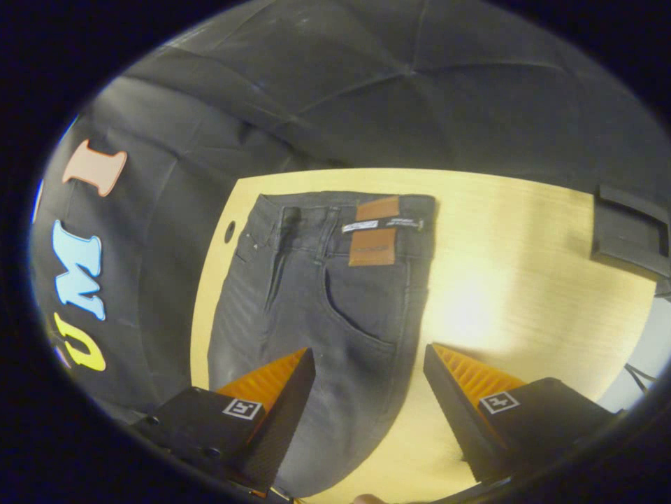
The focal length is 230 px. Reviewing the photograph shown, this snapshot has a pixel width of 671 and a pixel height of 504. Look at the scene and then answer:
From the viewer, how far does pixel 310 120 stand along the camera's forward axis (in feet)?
1.65

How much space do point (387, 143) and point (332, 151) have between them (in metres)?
0.20

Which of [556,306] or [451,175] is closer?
[556,306]

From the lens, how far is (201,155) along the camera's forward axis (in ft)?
1.85

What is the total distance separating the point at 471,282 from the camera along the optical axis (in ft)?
0.43

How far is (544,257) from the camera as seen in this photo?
98 mm

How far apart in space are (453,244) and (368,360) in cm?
11.7

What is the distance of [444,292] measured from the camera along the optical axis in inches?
5.58

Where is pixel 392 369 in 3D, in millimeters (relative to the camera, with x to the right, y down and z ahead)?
(39, 99, 140)

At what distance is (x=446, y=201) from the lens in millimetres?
159

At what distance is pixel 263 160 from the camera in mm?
708

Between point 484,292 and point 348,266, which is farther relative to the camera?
point 348,266

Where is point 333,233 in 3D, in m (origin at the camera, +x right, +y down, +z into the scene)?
(-0.002, -0.019, 0.202)

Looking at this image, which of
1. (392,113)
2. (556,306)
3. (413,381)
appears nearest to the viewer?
(556,306)

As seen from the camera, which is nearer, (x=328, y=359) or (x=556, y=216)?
(x=556, y=216)

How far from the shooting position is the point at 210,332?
1.492ft

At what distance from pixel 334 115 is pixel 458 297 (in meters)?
0.54

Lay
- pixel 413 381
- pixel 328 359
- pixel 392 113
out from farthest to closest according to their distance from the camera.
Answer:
1. pixel 392 113
2. pixel 328 359
3. pixel 413 381

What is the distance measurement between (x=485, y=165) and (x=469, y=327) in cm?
55.3

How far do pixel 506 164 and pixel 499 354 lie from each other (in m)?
0.56

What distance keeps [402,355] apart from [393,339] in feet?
0.05

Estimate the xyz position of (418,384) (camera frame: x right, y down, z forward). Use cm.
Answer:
(5.8, 11.2, 13.0)

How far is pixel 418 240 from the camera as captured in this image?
0.16m
